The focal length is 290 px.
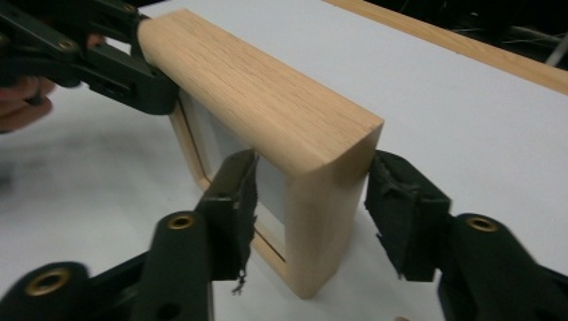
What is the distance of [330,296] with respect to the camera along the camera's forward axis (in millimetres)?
168

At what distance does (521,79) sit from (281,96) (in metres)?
0.34

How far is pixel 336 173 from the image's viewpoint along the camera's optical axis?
0.08m

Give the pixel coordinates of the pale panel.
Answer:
(219, 137)

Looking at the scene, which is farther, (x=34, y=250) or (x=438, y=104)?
(x=438, y=104)

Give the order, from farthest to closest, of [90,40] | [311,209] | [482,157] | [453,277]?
[482,157], [90,40], [311,209], [453,277]

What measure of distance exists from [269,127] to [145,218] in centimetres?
16.0

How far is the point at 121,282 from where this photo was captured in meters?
0.06

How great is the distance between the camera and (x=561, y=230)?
19.1 cm

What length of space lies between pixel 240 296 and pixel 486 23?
1.93m

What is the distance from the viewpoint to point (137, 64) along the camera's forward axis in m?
0.13

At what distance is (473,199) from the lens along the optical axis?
20.8cm

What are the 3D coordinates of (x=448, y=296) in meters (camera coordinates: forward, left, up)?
(0.065, -0.037, -0.030)

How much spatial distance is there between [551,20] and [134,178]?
208.6 cm

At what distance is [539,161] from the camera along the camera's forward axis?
0.23 meters

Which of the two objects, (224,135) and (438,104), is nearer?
(224,135)

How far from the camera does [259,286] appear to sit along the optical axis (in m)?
0.17

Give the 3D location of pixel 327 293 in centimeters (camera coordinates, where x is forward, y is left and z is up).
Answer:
(16.8, -2.6, -7.7)
